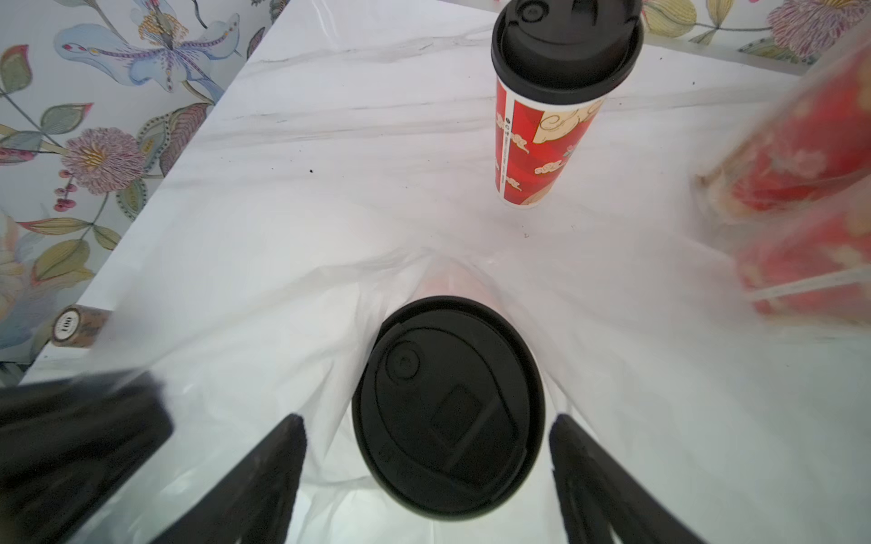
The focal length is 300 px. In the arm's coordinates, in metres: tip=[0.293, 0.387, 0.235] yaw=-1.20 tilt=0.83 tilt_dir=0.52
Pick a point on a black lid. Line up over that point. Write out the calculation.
Black lid: at (567, 46)
Where the gripper would land: (462, 399)
Gap right in the image ≈ 0.074 m
Gap up in the image ≈ 0.180 m
Image right, in the arm's axes = (cos(yaw), sin(yaw)) = (cos(-1.20), sin(-1.20)) = (0.362, -0.932)
Image up, in the arm's axes = (-sin(yaw), cos(yaw)) = (0.932, 0.362)
Move = gap right * image right + gap up * image up = 0.074 * (0.362, -0.932) + 0.180 * (0.932, 0.362) = (0.195, -0.004) m
Goal = tip + move = (0.293, 0.387) + (0.195, -0.004) = (0.488, 0.383) m
Length of the move = sqrt(0.195^2 + (-0.004)^2) = 0.195 m
Already lined up (within 0.02 m)? 0.195 >= 0.02, so no
